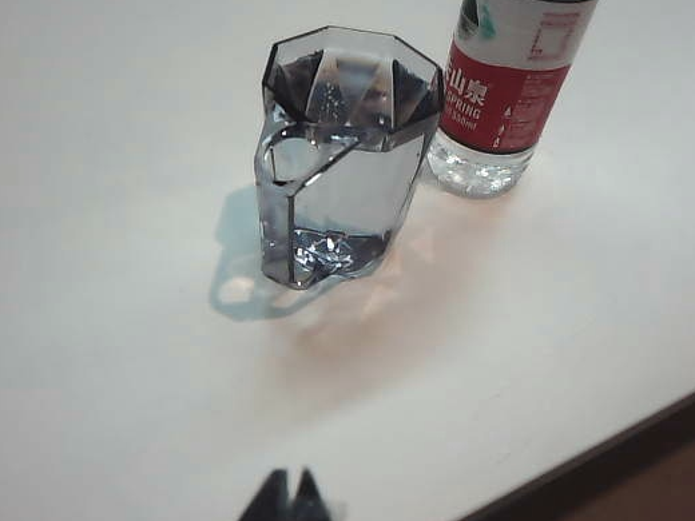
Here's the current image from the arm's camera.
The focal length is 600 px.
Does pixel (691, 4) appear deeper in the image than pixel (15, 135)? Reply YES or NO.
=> YES.
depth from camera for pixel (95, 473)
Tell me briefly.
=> Around 24.4 cm.
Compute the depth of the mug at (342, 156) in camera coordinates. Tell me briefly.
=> Looks like 24.7 cm.
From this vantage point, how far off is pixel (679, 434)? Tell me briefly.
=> I'd estimate 28.9 cm.
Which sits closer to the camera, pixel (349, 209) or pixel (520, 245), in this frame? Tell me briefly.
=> Looks like pixel (349, 209).
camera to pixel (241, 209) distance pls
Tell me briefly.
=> Maybe 34.6 cm.
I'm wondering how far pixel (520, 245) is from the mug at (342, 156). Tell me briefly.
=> They're about 15.0 cm apart.
